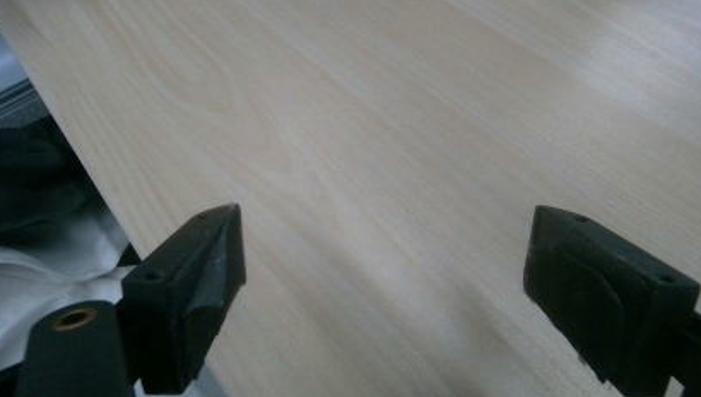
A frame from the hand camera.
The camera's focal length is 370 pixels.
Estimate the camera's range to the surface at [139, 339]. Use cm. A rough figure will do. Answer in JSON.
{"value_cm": 6}
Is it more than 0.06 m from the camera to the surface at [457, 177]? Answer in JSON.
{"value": true}
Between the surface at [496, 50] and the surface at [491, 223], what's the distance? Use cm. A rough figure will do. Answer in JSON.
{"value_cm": 9}
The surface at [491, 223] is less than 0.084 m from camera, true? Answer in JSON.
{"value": false}
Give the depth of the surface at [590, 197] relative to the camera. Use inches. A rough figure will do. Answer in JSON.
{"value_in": 6}
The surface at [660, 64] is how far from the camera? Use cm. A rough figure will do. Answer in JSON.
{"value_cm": 17}
